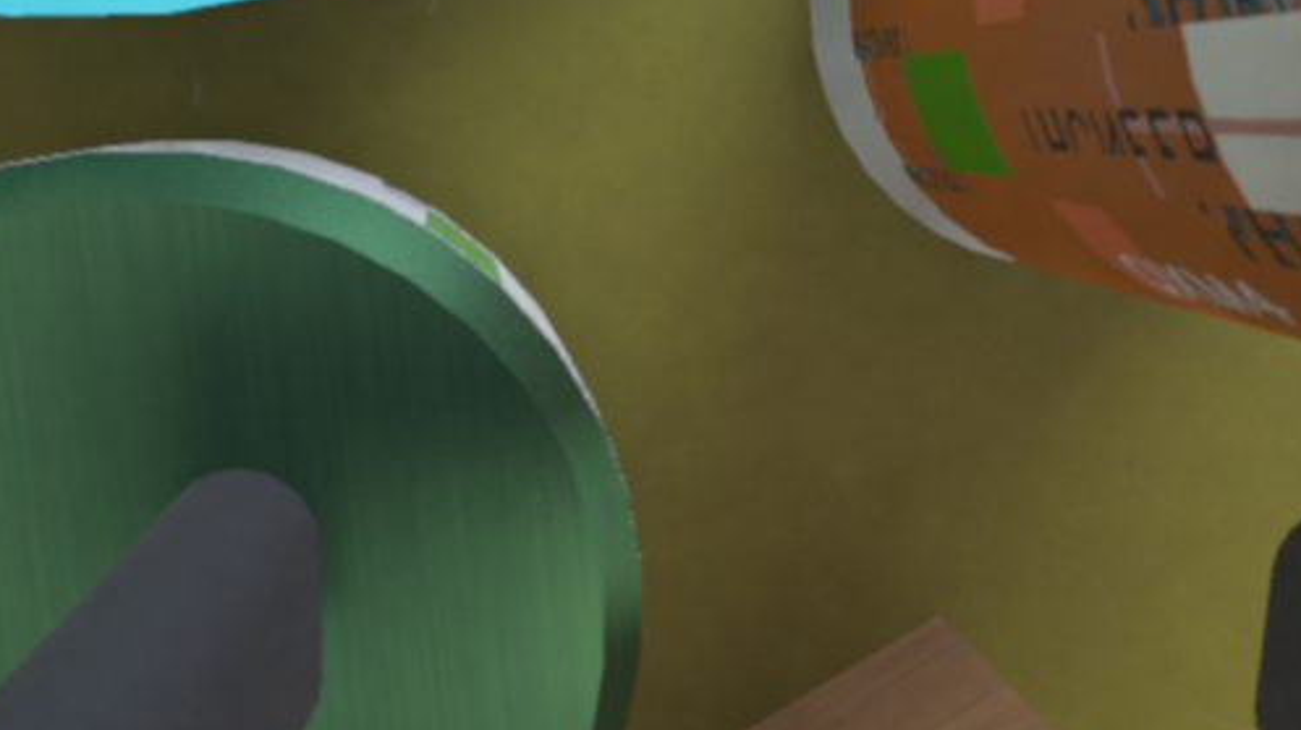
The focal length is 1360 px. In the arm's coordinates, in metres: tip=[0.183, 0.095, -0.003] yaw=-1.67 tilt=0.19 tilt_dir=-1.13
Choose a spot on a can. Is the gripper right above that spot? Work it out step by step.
Can: at (297, 367)
Spot straight below the gripper: (676, 448)
Gap right in the picture ≈ -0.039 m
Gap up in the picture ≈ 0.015 m
Picture right, in the arm's axes = (cos(yaw), sin(yaw)) = (cos(-1.67), sin(-1.67)) = (-0.099, -0.995)
Picture up, in the arm's axes = (-sin(yaw), cos(yaw)) = (0.995, -0.099)
Move = gap right · picture right + gap up · picture up = -0.039 · (-0.099, -0.995) + 0.015 · (0.995, -0.099) = (0.019, 0.037) m
New position = tip + move = (0.183, 0.095) + (0.019, 0.037) = (0.202, 0.132) m
Distance to move = √(0.019² + 0.037²) = 0.042 m
Lined up (within 0.02 m)? 0.042 ≥ 0.02, so no
